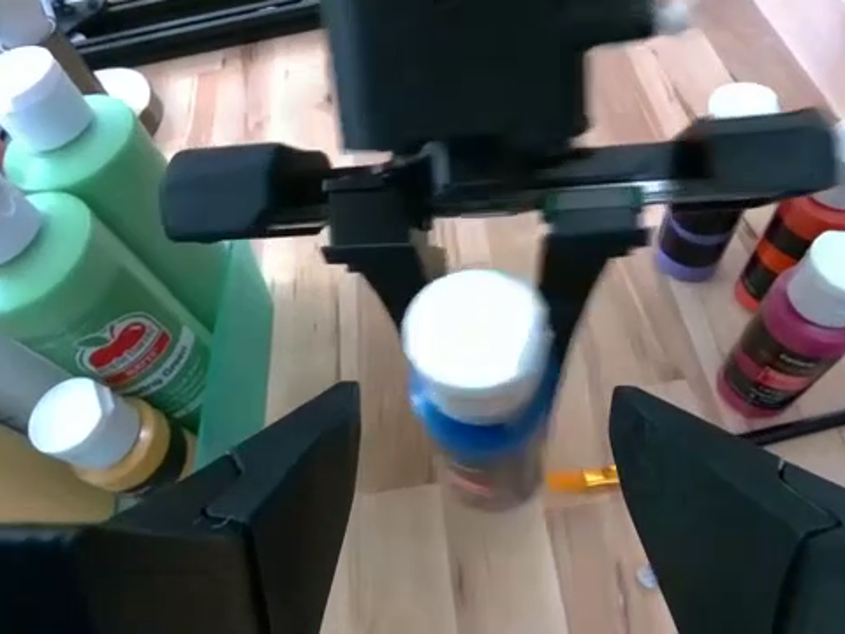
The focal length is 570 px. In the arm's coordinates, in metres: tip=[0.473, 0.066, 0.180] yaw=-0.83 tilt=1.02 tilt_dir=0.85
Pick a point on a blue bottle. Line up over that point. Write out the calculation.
Blue bottle: at (476, 397)
Spot straight below the gripper: (489, 421)
Gap right in the image ≈ -0.002 m
Gap up in the image ≈ 0.003 m
Image right, in the arm's axes = (cos(yaw), sin(yaw)) = (cos(-0.83), sin(-0.83)) = (0.675, -0.738)
Image up, in the arm's axes = (-sin(yaw), cos(yaw)) = (0.738, 0.675)
Move = gap right × image right + gap up × image up = -0.002 × (0.675, -0.738) + 0.003 × (0.738, 0.675) = (0.001, 0.004) m
New position = tip + move = (0.473, 0.066) + (0.001, 0.004) = (0.474, 0.070) m
Distance to move = √(0.001² + 0.004²) = 0.004 m
Lined up already (within 0.02 m)? 0.004 < 0.02, so yes
